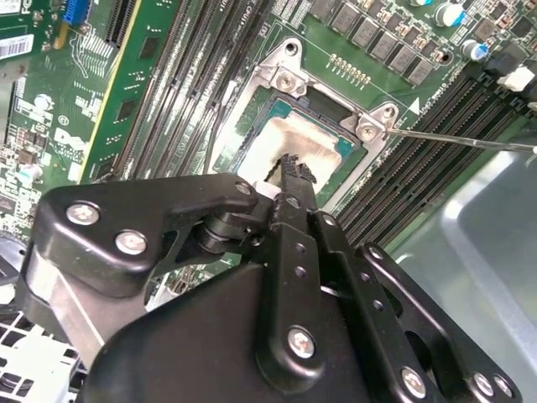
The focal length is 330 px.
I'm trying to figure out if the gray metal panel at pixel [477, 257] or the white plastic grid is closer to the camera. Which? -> Closer: the gray metal panel
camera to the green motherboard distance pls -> The camera is 12.9 cm from the green motherboard.
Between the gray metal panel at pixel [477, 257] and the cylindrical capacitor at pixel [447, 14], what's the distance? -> Around 10.9 cm, point to point.
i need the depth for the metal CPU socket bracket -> 14.8 cm or so.
